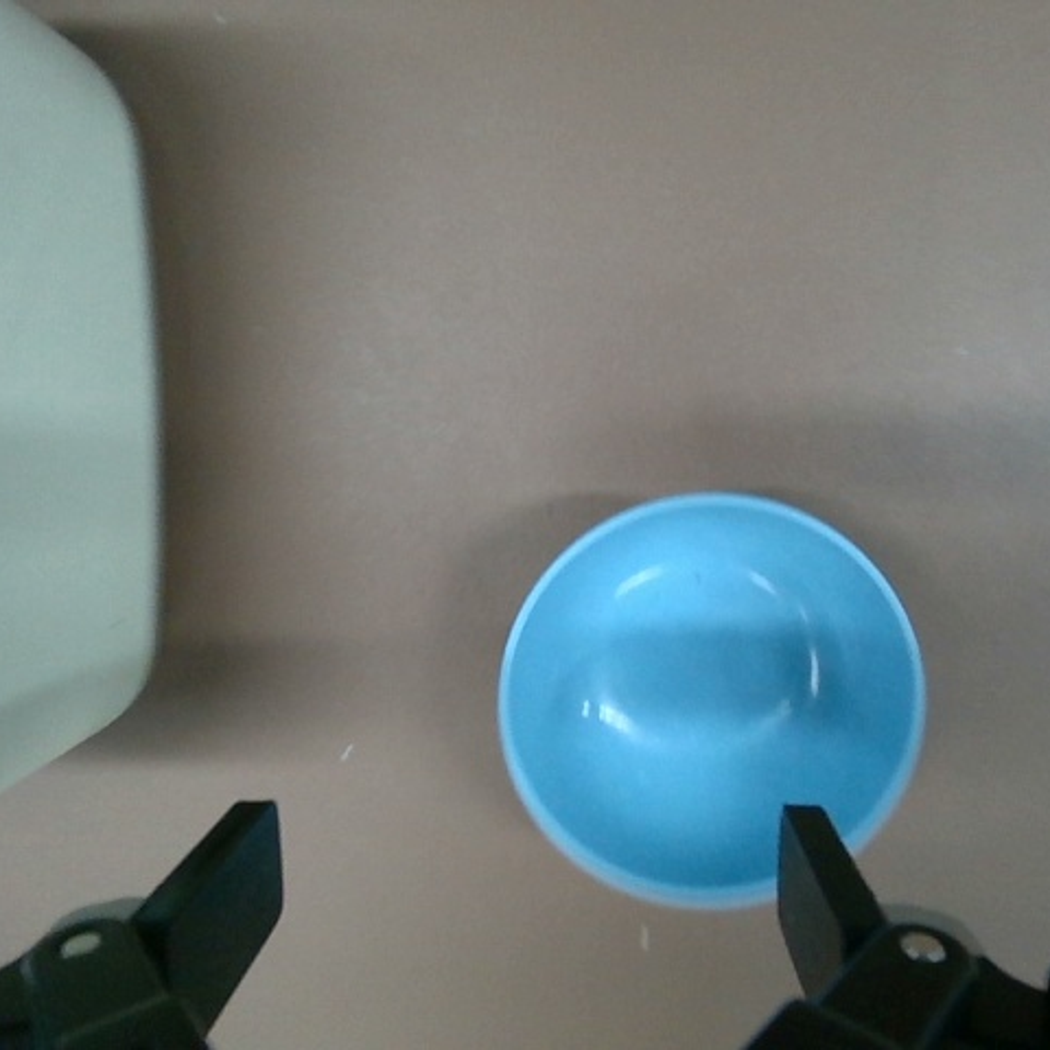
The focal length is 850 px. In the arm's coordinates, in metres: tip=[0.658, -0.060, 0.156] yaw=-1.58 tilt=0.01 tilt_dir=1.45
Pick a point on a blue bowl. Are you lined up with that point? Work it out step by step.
Blue bowl: at (714, 657)
Where the gripper would land: (556, 679)
Gap right in the image ≈ 0.057 m
Gap up in the image ≈ 0.005 m
Image right, in the arm's axes = (cos(yaw), sin(yaw)) = (cos(-1.58), sin(-1.58)) = (-0.009, -1.000)
Image up, in the arm's axes = (-sin(yaw), cos(yaw)) = (1.000, -0.009)
Move = gap right × image right + gap up × image up = 0.057 × (-0.009, -1.000) + 0.005 × (1.000, -0.009) = (0.004, -0.057) m
New position = tip + move = (0.658, -0.060) + (0.004, -0.057) = (0.662, -0.117) m
Length of the move = √(0.004² + (-0.057)²) = 0.057 m
Lined up (within 0.02 m)? 0.057 ≥ 0.02, so no
